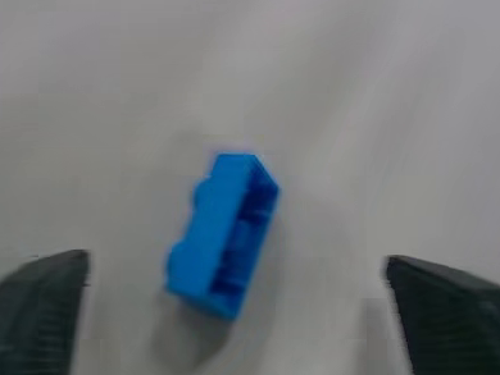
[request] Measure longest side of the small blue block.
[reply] 34 mm
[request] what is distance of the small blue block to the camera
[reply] 100 mm
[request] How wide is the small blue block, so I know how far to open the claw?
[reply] 16 mm
